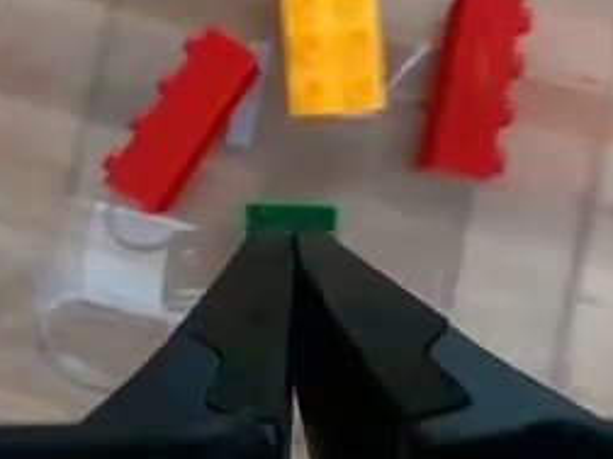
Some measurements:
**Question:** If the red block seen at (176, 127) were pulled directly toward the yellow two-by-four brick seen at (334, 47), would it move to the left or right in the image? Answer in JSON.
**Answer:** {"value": "right"}

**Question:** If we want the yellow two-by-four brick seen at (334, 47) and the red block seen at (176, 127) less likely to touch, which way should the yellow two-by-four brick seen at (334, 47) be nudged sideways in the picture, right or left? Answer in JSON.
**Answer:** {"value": "right"}

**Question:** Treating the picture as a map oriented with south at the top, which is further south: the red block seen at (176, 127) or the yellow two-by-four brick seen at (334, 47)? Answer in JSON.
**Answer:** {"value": "the yellow two-by-four brick"}

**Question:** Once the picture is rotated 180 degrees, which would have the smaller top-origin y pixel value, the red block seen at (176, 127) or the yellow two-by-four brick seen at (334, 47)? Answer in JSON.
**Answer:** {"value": "the red block"}

